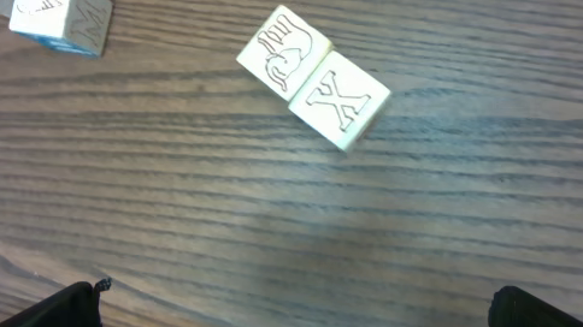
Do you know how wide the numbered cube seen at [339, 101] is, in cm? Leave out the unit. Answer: 3.0
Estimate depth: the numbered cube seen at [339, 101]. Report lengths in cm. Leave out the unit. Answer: 15.5
